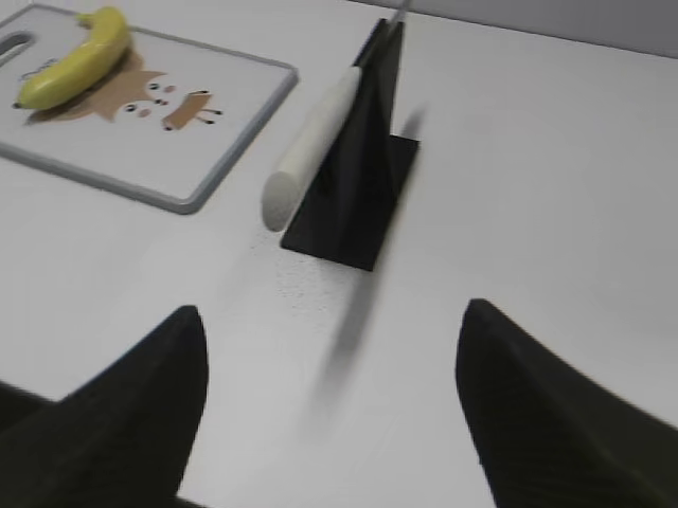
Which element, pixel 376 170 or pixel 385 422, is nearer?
pixel 385 422

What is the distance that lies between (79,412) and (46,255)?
384mm

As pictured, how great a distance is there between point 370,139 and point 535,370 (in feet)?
1.05

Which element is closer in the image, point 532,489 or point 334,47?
point 532,489

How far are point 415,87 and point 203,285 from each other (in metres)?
0.31

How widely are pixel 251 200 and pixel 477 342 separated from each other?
36.2 cm

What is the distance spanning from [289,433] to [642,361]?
243 mm

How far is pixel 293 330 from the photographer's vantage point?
371 millimetres

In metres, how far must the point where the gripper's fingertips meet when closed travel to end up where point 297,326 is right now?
0.26

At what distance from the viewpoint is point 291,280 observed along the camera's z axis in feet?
1.30

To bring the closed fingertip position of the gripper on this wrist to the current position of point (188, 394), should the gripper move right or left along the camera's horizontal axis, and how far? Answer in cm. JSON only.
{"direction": "left", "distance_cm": 3.0}

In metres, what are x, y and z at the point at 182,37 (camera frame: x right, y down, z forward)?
(-0.182, -0.227, 0.602)

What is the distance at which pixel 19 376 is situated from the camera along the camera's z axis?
0.35m

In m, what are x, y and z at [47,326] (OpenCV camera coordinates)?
(-0.208, 0.065, 0.371)

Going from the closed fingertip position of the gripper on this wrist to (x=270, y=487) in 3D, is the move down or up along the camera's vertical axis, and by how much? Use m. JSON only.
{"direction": "down", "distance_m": 0.123}

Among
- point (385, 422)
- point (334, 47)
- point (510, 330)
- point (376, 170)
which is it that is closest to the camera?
point (510, 330)

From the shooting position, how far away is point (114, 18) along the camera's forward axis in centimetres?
56.7

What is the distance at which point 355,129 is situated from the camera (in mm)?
341

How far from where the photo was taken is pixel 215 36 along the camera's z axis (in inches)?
23.82

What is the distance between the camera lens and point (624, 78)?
0.56m

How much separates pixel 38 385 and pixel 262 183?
8.94 inches

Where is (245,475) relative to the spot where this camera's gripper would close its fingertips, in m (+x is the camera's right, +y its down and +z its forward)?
(-0.056, 0.118, 0.190)

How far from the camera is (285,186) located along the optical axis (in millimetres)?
258

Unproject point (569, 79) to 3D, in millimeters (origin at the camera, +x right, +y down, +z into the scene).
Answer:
(244, -165, 559)

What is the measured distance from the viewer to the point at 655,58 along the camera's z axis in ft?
1.92

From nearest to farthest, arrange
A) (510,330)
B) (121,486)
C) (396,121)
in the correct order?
(121,486) < (510,330) < (396,121)

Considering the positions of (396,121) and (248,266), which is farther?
(396,121)
